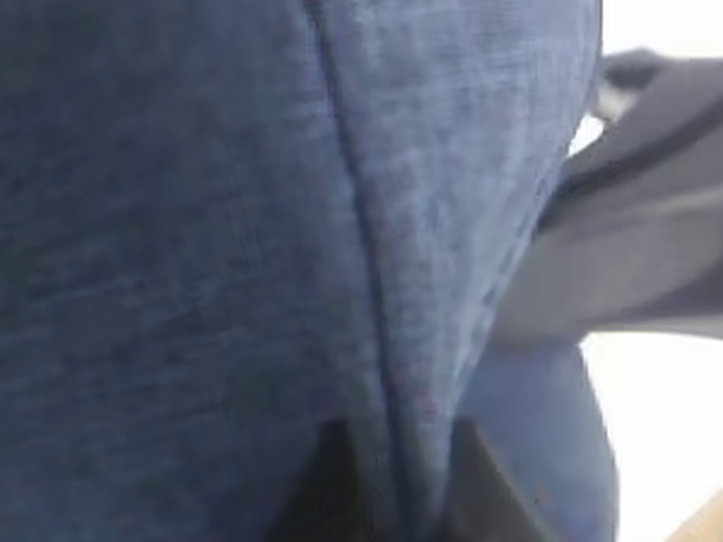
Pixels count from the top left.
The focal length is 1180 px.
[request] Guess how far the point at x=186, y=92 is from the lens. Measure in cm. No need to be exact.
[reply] 10 cm
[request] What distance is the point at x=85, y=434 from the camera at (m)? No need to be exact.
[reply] 0.11 m
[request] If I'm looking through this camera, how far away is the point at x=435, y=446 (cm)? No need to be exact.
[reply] 11 cm
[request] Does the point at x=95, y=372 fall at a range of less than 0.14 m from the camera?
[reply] yes
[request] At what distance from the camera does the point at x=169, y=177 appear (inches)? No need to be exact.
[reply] 4 in
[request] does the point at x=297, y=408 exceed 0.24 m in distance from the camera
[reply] no
